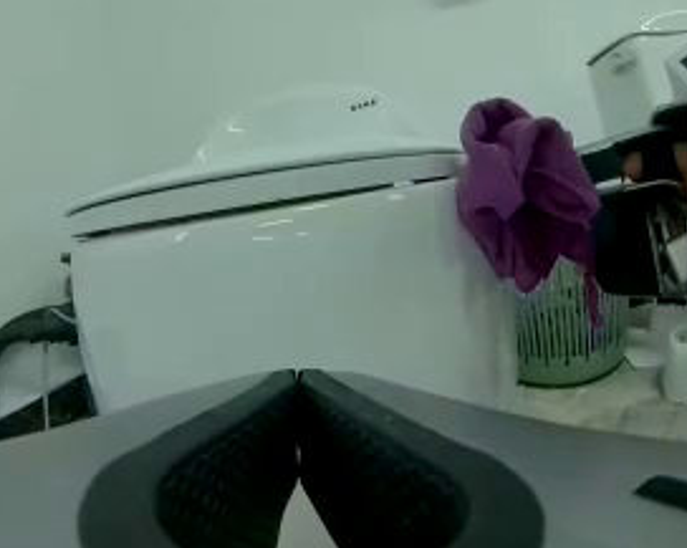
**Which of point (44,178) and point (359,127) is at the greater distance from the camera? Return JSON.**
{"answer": "point (44,178)"}

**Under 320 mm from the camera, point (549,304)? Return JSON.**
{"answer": false}

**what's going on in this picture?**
a gripper is in front of a toilet with its lid down, while a bunched-up cloth is held against the toilet's right side.

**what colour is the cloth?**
the cloth is purple.

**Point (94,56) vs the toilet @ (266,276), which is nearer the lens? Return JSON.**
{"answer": "toilet @ (266,276)"}

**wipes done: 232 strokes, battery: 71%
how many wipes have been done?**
232 strokes

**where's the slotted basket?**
on the floor, right of the toilet

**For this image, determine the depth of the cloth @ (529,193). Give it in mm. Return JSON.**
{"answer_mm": 209}

